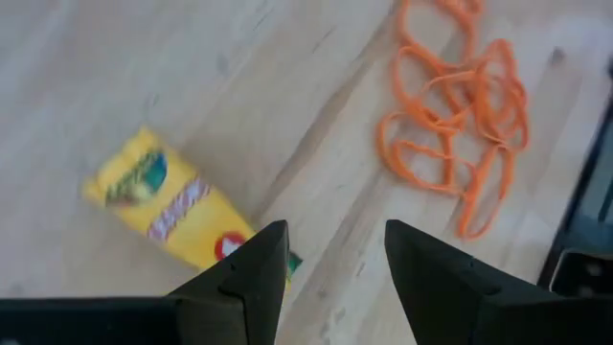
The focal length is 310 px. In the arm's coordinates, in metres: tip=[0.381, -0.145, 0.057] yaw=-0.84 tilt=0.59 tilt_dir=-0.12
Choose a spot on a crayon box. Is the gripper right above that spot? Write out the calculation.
Crayon box: at (172, 208)
Where the gripper would land: (276, 214)
Gap right in the image ≈ -0.051 m
Gap up in the image ≈ 0.006 m
Image right, in the arm's axes = (cos(yaw), sin(yaw)) = (cos(-0.84), sin(-0.84)) = (0.667, -0.745)
Image up, in the arm's axes = (-sin(yaw), cos(yaw)) = (0.745, 0.667)
Move = gap right · image right + gap up · image up = -0.051 · (0.667, -0.745) + 0.006 · (0.745, 0.667) = (-0.030, 0.042) m
Goal = tip + move = (0.381, -0.145) + (-0.030, 0.042) = (0.351, -0.103) m
Length of the move = √((-0.030)² + 0.042²) = 0.052 m
Lined up (within 0.02 m)? 0.052 ≥ 0.02, so no
